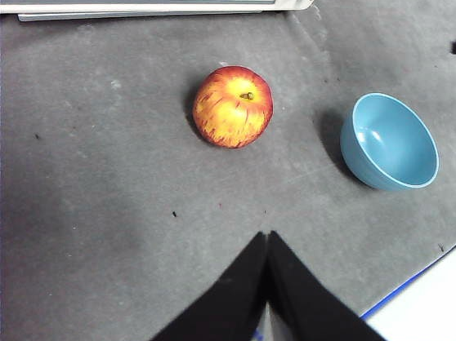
Query: Sliding the bowl @ column 389, row 151 straight sideways out of the frame, which way is the longer trip, right or left?
Result: left
Query: Would the bowl @ column 389, row 151 appear on the right or left if this photo were shown unmirrored?
Result: right
